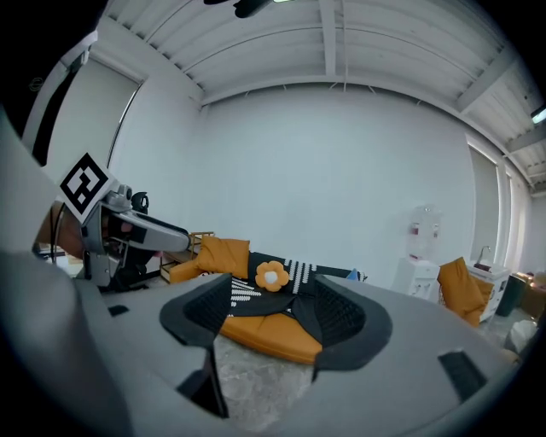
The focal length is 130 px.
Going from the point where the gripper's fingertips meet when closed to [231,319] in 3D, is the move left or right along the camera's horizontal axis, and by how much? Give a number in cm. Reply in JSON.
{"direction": "left", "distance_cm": 25.6}

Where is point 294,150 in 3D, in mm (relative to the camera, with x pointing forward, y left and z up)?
(1290, -255, 707)

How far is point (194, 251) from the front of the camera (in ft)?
4.055

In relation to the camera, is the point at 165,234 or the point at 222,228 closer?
the point at 165,234

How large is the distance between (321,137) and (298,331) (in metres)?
1.717

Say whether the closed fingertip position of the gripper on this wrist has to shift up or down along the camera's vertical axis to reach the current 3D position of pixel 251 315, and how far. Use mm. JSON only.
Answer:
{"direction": "down", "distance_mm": 630}

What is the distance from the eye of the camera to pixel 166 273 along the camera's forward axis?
4.289 ft

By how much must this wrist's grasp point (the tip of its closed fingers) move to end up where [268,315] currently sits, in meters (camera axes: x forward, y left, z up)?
(0.682, 0.014, -0.660)

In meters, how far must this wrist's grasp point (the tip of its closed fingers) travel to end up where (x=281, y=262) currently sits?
1.194

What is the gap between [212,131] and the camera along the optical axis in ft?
5.503

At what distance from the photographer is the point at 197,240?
127.1cm

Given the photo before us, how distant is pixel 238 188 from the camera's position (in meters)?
1.473

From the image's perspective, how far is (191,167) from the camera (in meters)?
1.763

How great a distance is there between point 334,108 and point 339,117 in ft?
0.470

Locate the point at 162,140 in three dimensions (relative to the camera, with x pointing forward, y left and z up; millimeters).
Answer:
(1291, 1485, 1035)

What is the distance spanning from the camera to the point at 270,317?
77.3 centimetres

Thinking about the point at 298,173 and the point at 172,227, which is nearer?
the point at 172,227

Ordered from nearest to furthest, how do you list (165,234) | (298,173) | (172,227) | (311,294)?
(165,234) < (172,227) < (311,294) < (298,173)

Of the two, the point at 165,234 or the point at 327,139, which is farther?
the point at 327,139

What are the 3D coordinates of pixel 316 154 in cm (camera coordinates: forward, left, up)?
(122.0, -46.6, 63.5)

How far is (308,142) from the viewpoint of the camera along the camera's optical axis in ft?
4.093

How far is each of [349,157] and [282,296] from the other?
147.7 centimetres

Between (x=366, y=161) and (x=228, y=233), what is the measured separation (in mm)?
1705

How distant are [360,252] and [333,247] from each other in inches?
10.60

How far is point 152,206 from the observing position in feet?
4.394

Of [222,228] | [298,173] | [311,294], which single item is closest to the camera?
[311,294]

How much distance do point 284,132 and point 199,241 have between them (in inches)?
61.48
